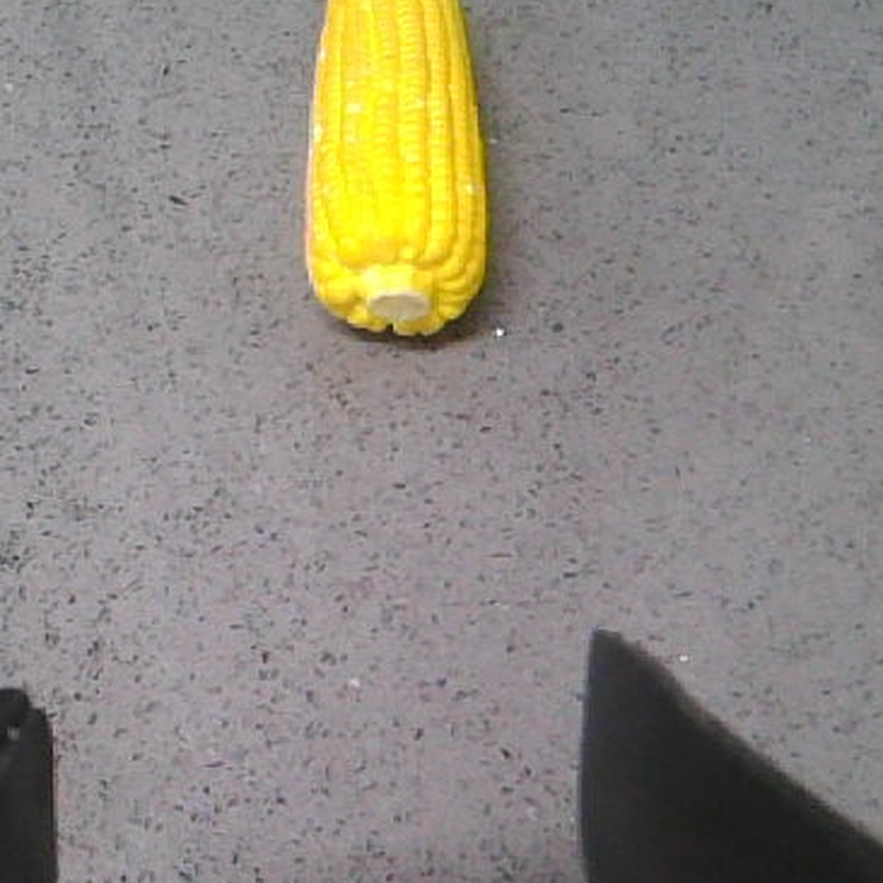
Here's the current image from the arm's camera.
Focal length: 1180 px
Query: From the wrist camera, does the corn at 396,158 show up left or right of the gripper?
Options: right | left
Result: right
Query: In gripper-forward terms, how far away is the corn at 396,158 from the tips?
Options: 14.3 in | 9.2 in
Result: 9.2 in
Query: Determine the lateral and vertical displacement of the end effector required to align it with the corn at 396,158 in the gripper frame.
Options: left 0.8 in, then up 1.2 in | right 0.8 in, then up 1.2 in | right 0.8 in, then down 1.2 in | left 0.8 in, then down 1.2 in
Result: right 0.8 in, then up 1.2 in
